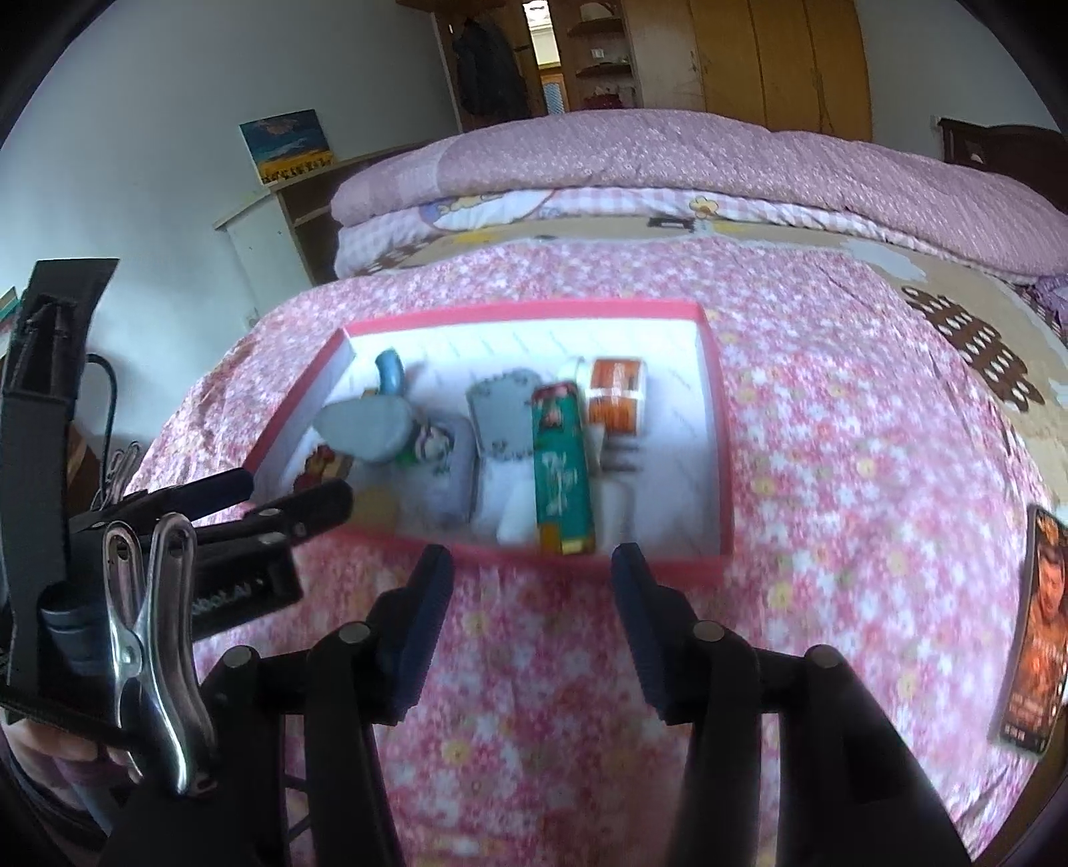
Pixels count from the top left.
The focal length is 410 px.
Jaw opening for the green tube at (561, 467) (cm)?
around 2.3 cm
